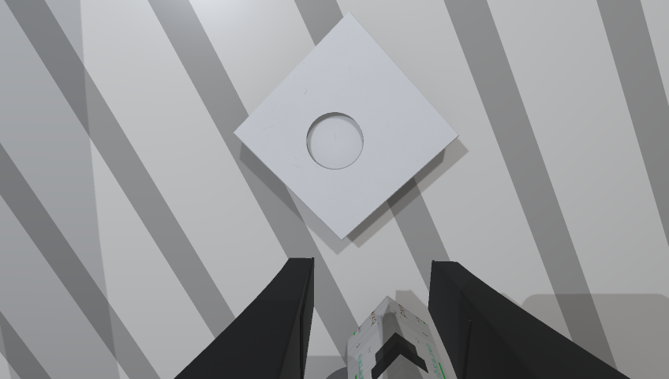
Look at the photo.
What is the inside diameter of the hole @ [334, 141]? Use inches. 1.0 inches.
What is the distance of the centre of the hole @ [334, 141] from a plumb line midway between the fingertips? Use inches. 1.5 inches.
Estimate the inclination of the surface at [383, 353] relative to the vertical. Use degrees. 0 deg.
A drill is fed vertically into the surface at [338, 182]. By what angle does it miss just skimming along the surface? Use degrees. 90 deg.
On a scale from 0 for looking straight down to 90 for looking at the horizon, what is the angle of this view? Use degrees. 13 deg.
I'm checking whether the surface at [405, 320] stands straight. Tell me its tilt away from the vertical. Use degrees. 0 deg.
